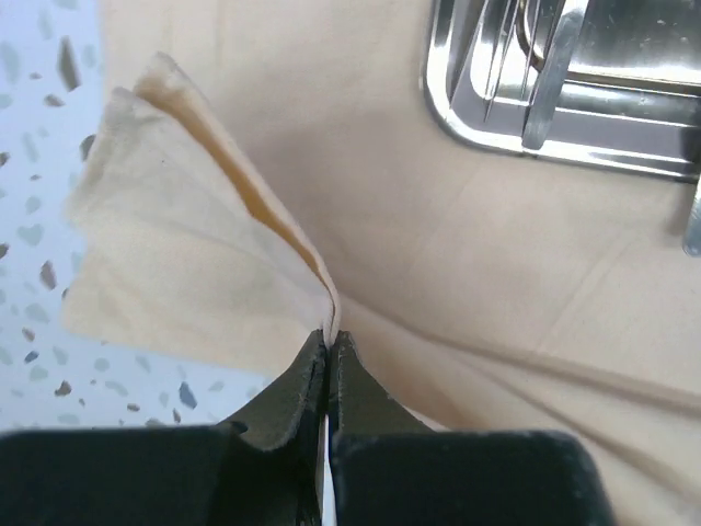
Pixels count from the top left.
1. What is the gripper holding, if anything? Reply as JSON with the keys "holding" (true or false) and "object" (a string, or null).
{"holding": true, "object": "beige cloth"}
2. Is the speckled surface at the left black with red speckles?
No, it's white with grey and brown speckles.
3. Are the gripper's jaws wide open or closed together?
The gripper's jaws are closed together.
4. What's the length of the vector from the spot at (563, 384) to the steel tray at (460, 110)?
Approximately 15.7 centimetres.
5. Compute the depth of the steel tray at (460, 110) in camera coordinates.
Around 19.5 centimetres.
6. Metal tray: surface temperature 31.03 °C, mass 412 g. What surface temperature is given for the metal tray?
31.03 °C
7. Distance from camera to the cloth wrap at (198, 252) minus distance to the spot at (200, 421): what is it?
Depth difference is -10.0 centimetres.
